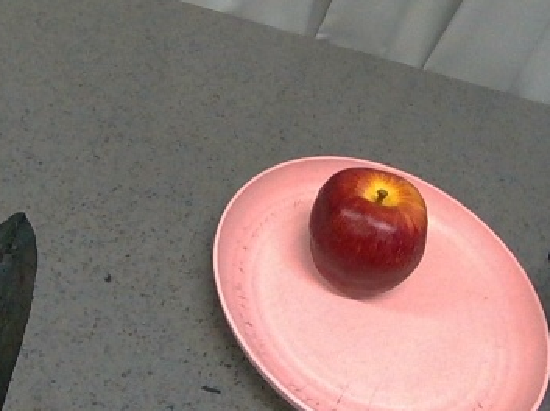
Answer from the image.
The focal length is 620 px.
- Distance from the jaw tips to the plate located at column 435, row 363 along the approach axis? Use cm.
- 18.2 cm
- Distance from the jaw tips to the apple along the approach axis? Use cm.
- 21.3 cm
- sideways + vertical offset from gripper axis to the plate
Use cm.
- right 11.9 cm, then down 26.1 cm
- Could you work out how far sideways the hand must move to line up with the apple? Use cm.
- right 7.3 cm
